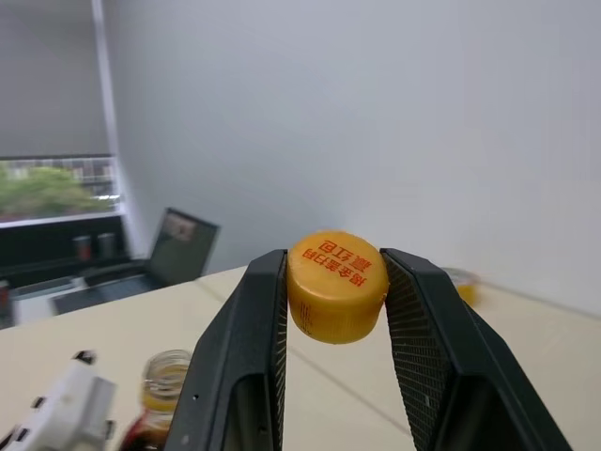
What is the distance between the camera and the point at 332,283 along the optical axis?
0.278 feet

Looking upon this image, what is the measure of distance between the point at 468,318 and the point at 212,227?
0.841 m

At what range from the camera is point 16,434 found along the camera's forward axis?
19.7 cm

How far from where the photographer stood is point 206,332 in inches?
2.70

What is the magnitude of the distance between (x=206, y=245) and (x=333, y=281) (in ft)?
2.709

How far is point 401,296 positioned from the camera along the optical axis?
84mm

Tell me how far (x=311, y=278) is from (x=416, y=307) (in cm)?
2.4

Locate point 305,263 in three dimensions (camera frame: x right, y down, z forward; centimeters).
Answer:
(0.1, 0.8, 9.1)

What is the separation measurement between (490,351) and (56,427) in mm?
224

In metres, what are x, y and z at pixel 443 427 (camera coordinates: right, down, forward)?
(0.026, 0.035, 0.065)

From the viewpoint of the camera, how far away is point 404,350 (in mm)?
83

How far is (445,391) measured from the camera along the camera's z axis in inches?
2.42

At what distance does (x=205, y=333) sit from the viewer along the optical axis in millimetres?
69

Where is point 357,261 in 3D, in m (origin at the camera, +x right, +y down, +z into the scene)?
(0.015, 0.008, 0.093)

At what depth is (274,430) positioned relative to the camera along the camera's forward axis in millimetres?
63

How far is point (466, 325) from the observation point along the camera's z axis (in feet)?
0.217
